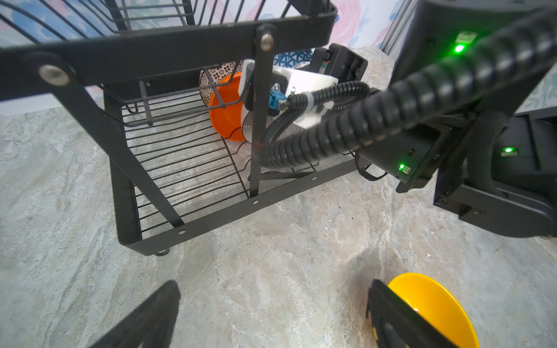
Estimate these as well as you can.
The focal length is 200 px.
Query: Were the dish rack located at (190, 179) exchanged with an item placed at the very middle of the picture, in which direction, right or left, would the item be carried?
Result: Left.
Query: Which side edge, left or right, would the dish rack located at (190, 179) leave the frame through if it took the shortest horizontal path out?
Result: Left.
